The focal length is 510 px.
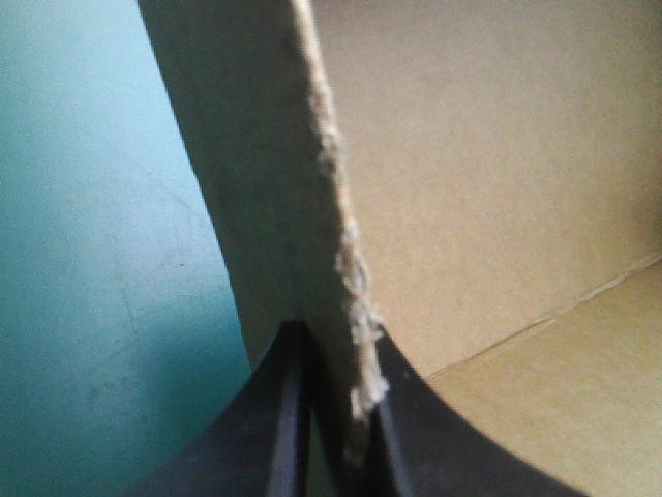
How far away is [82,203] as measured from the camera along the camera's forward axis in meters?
0.358

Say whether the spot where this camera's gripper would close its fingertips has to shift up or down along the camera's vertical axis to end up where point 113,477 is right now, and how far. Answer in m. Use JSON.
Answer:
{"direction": "down", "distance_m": 0.120}

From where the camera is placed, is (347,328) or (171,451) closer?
(347,328)

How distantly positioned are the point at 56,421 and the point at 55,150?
0.597 ft

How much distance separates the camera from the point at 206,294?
365 mm

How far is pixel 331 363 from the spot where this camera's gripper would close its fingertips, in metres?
0.020

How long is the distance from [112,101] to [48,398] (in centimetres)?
21.5

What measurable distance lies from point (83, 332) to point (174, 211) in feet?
0.335

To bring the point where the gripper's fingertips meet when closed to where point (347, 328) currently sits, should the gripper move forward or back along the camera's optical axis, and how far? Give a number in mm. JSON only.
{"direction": "back", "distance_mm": 30}

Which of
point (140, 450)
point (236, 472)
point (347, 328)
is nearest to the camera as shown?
point (236, 472)

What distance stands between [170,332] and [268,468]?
30.4 cm

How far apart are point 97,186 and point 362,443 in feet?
1.072

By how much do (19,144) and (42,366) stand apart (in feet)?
0.503

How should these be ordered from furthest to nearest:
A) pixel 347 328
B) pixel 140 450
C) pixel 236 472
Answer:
1. pixel 140 450
2. pixel 347 328
3. pixel 236 472

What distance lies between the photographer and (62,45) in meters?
0.398

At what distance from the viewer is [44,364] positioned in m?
0.316

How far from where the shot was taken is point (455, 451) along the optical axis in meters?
0.067

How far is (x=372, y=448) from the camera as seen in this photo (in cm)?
8.5

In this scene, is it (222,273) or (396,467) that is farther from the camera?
(222,273)

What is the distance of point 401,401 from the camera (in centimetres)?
8.1

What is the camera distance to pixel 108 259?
0.351 m

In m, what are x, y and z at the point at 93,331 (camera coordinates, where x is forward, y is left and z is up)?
(0.332, 0.150, -0.070)

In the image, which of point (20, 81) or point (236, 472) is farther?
point (20, 81)

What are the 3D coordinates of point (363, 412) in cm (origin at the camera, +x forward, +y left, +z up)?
(9.0, -0.6, -3.3)

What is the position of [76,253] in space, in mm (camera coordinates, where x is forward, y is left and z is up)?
(345, 168, -20)

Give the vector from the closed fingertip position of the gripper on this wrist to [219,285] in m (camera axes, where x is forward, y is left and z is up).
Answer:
(0.251, 0.079, -0.014)

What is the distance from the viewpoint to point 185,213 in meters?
0.381
